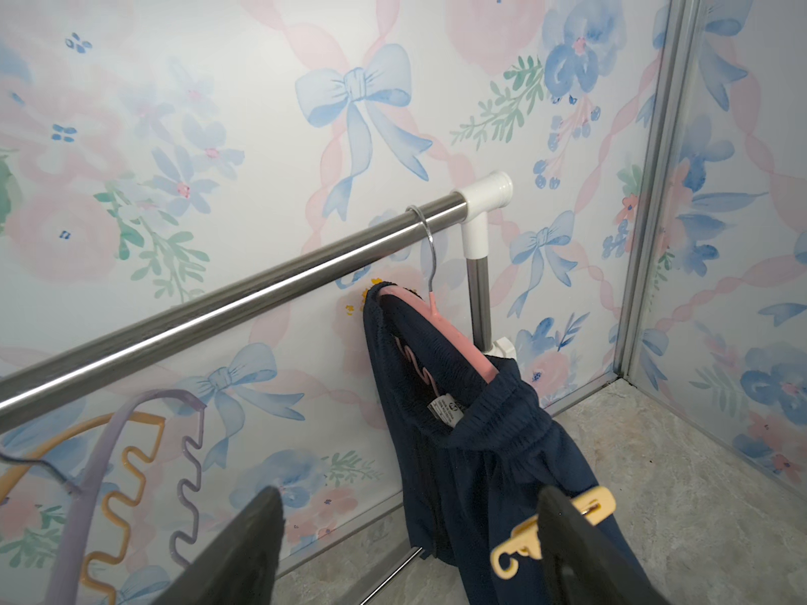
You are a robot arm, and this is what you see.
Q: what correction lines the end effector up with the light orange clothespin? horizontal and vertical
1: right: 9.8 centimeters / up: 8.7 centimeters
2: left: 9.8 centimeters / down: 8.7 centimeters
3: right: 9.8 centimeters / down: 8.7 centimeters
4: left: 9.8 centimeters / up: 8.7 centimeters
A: 3
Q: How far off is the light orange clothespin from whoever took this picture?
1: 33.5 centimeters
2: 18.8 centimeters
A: 2
